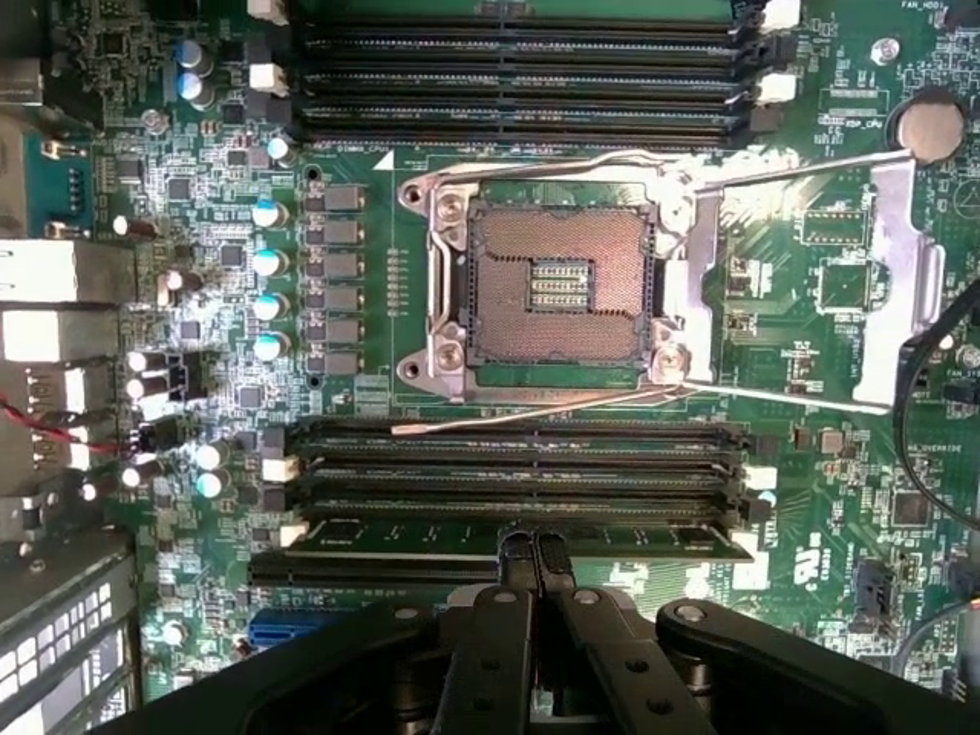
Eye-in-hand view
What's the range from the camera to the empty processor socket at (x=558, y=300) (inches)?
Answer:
Approx. 7.6 inches.
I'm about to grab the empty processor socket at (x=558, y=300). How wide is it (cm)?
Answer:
Approx. 5.7 centimetres.
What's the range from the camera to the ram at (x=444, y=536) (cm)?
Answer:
Approx. 19.5 centimetres.
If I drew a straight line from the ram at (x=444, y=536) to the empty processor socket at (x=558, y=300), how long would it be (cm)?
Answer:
Approx. 8.4 centimetres.
